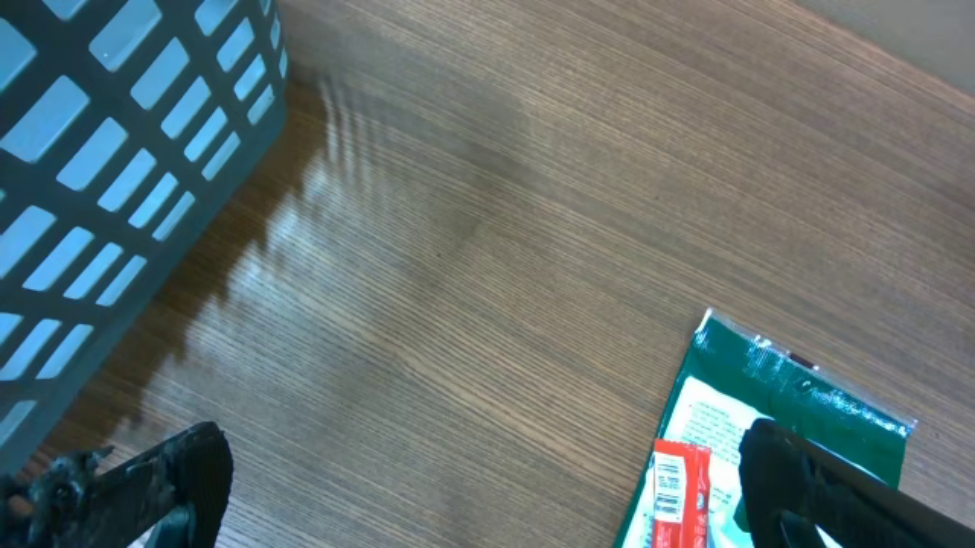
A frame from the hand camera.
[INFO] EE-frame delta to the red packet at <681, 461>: right by 4.3 inches, down by 5.7 inches, forward by 5.2 inches
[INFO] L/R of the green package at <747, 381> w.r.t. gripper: right
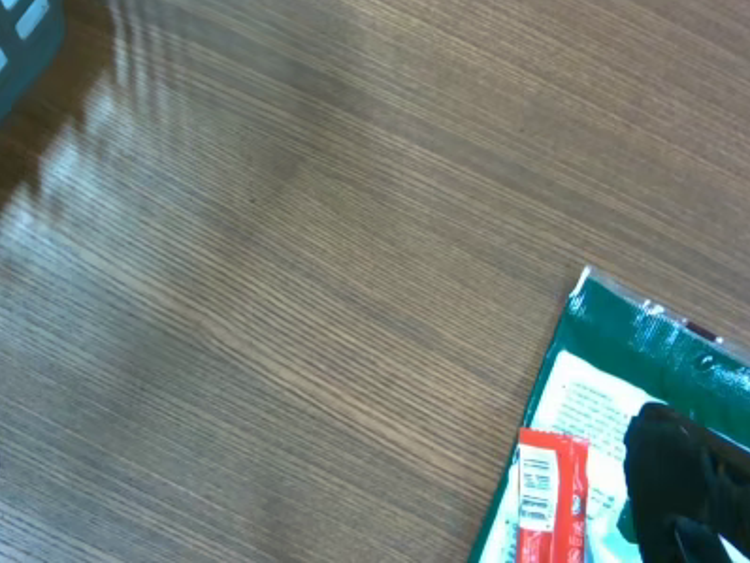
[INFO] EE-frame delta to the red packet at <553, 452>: right by 4.3 inches, down by 5.6 inches, forward by 5.2 inches
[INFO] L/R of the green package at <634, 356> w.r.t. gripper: right
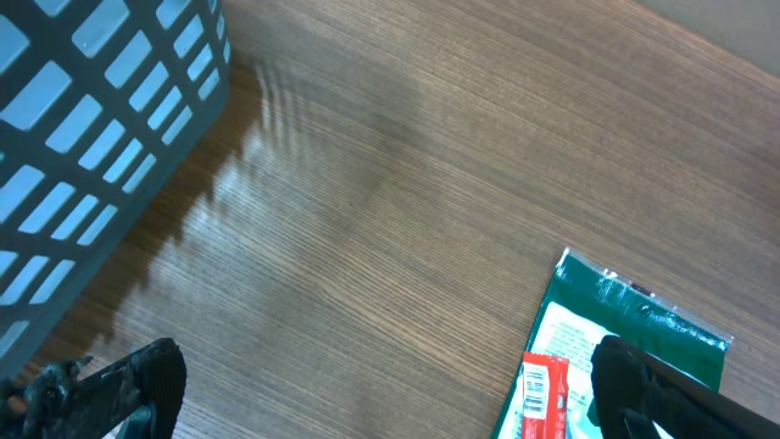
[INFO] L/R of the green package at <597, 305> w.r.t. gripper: right
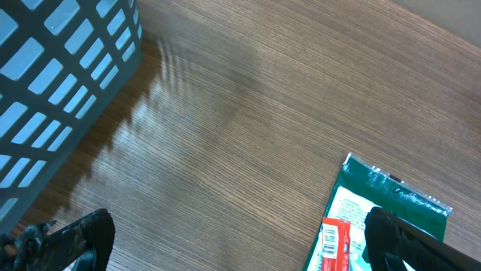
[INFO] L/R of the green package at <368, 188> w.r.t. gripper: right
